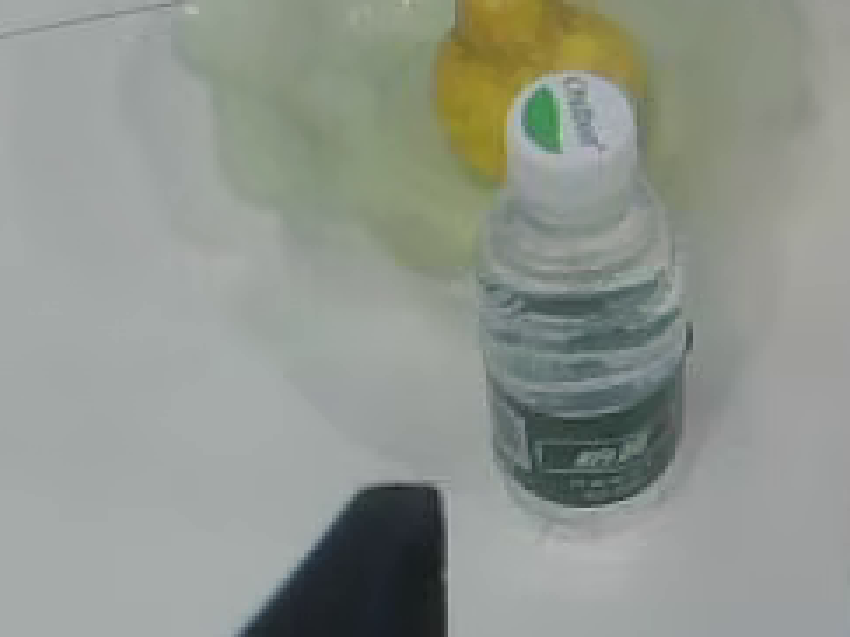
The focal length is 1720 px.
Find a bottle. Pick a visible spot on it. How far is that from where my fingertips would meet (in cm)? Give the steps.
Where the fingertips would meet: at (653, 607), depth ~ 12.0 cm
Bottle: at (585, 330), depth ~ 44.5 cm
Ahead = object depth - fingertip depth = 44.5 - 12.0 = 32.5 cm
Right of the fingertips ~ -1.1 cm
Down from the fingertips ~ 1.4 cm
Total distance = sqrt(ahead**2 + right**2 + down**2) = sqrt(32.5**2 + (-1.1)**2 + 1.4**2) = 32.5 cm
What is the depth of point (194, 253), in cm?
60.5
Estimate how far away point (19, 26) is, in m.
0.675
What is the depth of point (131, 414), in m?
0.566
